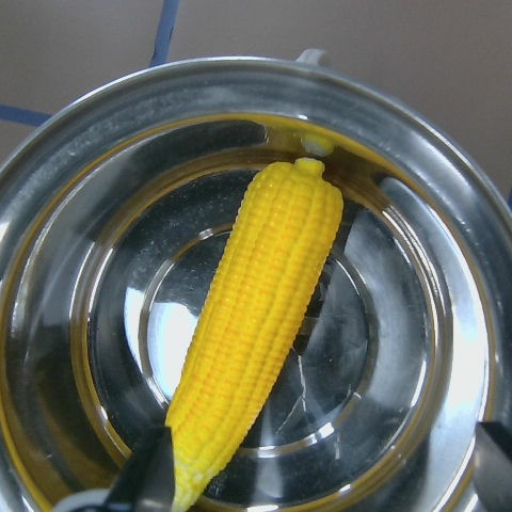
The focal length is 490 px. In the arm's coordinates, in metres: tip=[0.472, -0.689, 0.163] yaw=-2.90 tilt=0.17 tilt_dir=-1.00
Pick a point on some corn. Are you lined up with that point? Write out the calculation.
Corn: pixel (277, 248)
Where the gripper would land: (318, 374)
Offset right in the image ≈ -0.017 m
Offset up in the image ≈ 0.067 m
Image right, in the arm's axes = (cos(yaw), sin(yaw)) = (cos(-2.90), sin(-2.90)) = (-0.971, -0.239)
Image up, in the arm's axes = (-sin(yaw), cos(yaw)) = (0.239, -0.971)
Move = offset right * image right + offset up * image up = -0.017 * (-0.971, -0.239) + 0.067 * (0.239, -0.971) = (0.033, -0.061) m
Goal = tip + move = (0.472, -0.689) + (0.033, -0.061) = (0.505, -0.750) m
Distance to move = sqrt(0.033^2 + (-0.061)^2) = 0.069 m
Lined up (within 0.02 m)? 0.069 >= 0.02, so no
